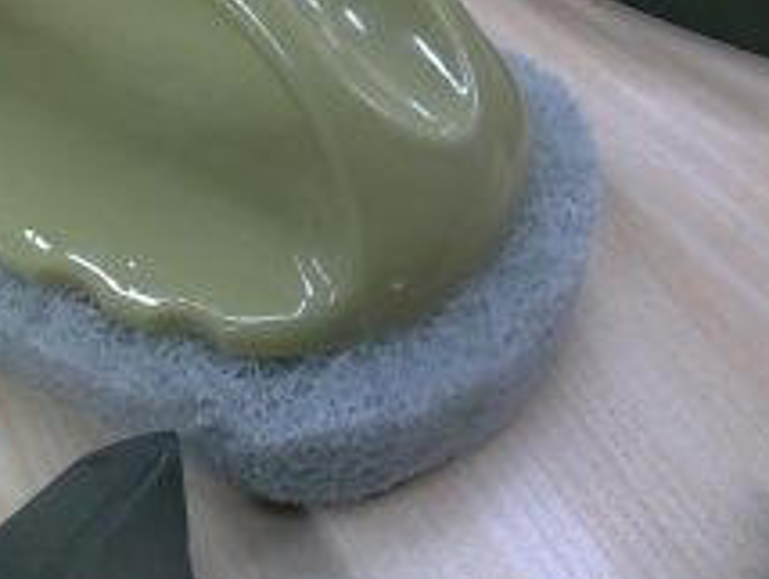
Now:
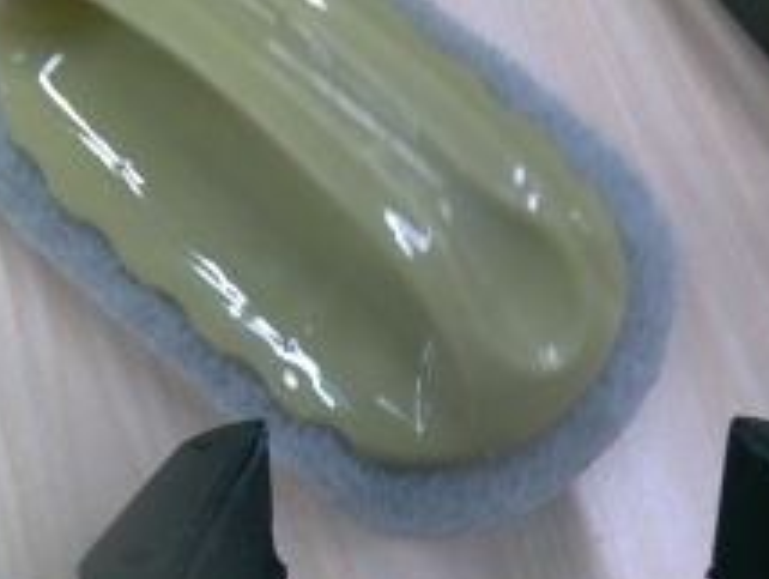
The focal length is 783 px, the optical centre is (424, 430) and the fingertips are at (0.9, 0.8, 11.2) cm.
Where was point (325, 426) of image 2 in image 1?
[181, 332]
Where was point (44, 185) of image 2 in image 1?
out of view
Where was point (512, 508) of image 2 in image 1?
[450, 374]
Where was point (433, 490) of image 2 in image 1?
[336, 374]
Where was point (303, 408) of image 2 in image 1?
[147, 310]
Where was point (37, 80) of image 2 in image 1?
out of view
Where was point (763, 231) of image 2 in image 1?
[673, 130]
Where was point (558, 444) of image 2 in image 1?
[495, 295]
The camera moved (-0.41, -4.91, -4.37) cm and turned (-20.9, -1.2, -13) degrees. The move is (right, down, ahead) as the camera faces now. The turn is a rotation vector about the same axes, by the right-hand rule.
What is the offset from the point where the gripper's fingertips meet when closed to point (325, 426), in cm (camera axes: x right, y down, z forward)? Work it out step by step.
In image 1: (181, 332)
Lens distortion: small
With the camera's turn undone = (181, 332) rotated by (20.9, 1.2, 13) degrees = (234, -44)
Parallax in y = -44 - 426 = -470 px
Pixels from centre = -44 - 430 = -474 px
Depth = (focal length * move down - pixels from centre * move ahead) / parallax = (783 * (-4.91) - (-474) * (-4.37)) / (-470) = (-3844.53 - 2071.38) / (-470) = -5915.91 / (-470) = 12.6 cm
Right of the camera = (x - centre x) * depth / focal length = (325 - 424) * 12.6 / 783 = -1.6 cm
Down from the camera = (y - centre y) * depth / focal length = (426 - 430) * 12.6 / 783 = -0.1 cm
Offset = (right, down, depth) - fingertips = (-1.6, -0.1, 12.6) - (0.9, 0.8, 11.2) = (-2.5, -0.9, 1.4) cm
Would closing now pinch that exact spot? no
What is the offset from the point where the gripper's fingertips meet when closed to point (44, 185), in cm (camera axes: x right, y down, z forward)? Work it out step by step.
In image 1: out of view, so can't triangulate
Depth: about 13.0 cm
Right of the camera = (x - centre x) * depth / focal length = (44 - 424) * 13.0 / 783 = -6.3 cm
Down from the camera = (y - centre y) * depth / focal length = (185 - 430) * 13.0 / 783 = -4.1 cm
Offset = (right, down, depth) - fingertips = (-6.3, -4.1, 13.0) - (0.9, 0.8, 11.2) = (-7.2, -4.9, 1.8) cm
Would closing now pinch that exact spot? no
